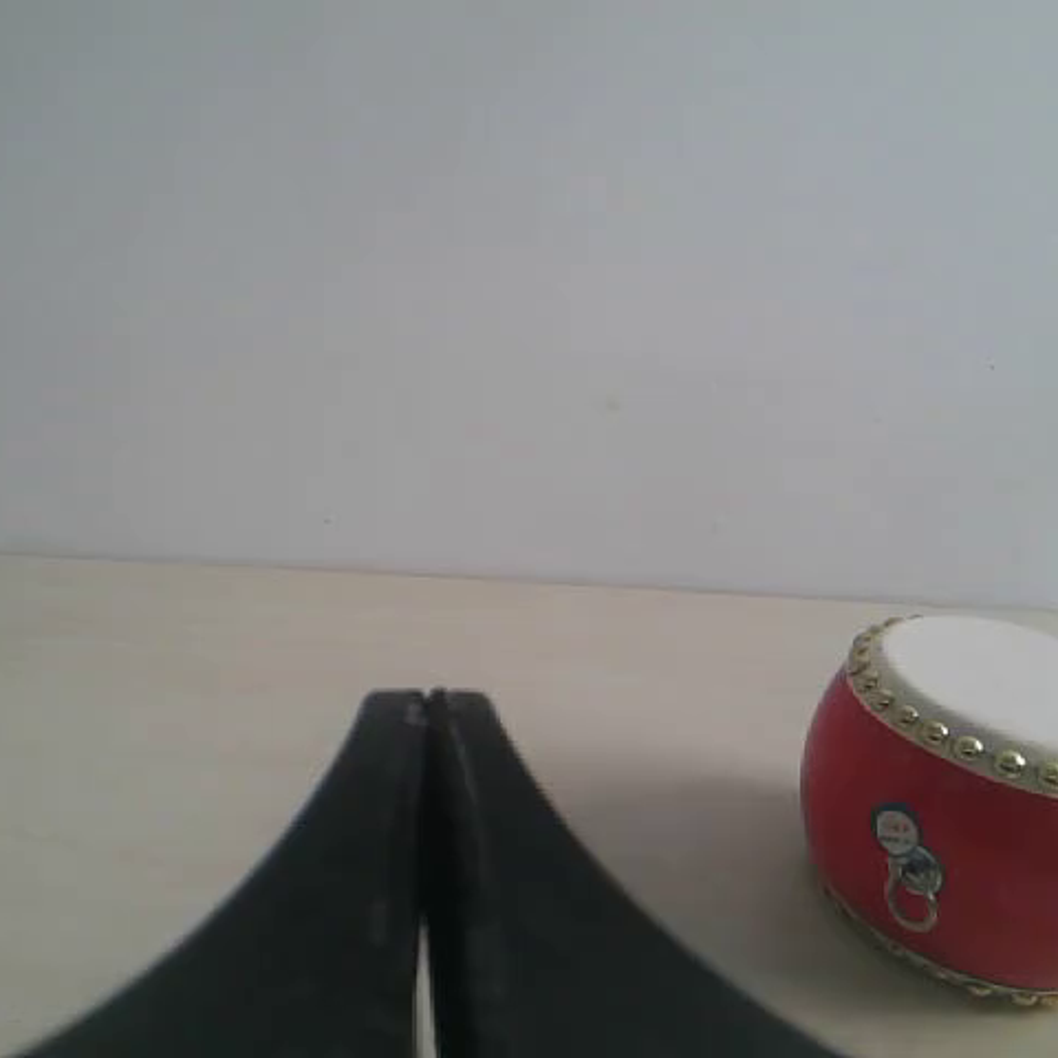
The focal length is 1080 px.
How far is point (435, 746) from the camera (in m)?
0.100
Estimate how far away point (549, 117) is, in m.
0.608
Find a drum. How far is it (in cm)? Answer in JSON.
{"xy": [979, 805], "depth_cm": 37.6}
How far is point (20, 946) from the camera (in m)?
0.394
